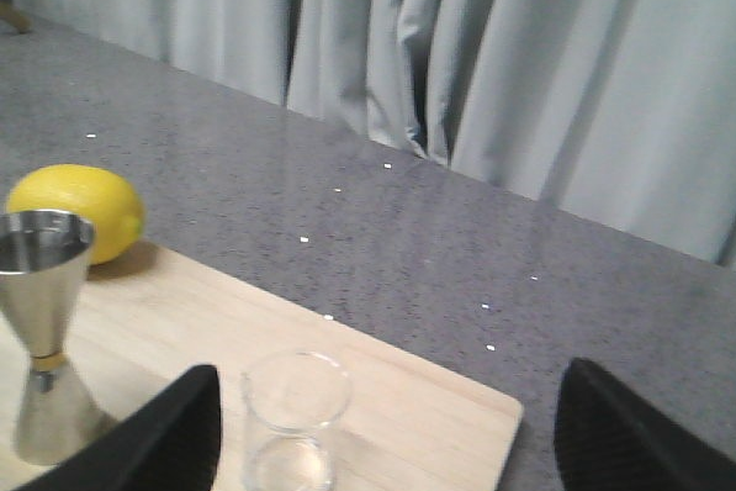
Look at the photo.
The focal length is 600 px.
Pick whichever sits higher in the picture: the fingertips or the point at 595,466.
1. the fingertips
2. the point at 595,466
1.
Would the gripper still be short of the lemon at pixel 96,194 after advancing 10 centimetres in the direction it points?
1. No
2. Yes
2.
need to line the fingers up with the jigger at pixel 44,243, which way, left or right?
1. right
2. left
2.
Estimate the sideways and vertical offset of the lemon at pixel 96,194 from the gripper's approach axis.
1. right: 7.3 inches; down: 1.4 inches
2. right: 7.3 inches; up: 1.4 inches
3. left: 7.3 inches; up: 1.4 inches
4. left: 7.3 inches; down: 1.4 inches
4.
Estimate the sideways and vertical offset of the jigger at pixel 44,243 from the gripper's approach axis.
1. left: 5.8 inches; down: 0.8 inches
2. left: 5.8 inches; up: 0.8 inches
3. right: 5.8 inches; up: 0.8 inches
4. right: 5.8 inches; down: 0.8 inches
1.
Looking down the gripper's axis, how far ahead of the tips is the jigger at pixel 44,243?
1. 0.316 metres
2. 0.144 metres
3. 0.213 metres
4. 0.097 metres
2.
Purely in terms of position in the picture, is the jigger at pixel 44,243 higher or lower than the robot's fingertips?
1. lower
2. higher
2.
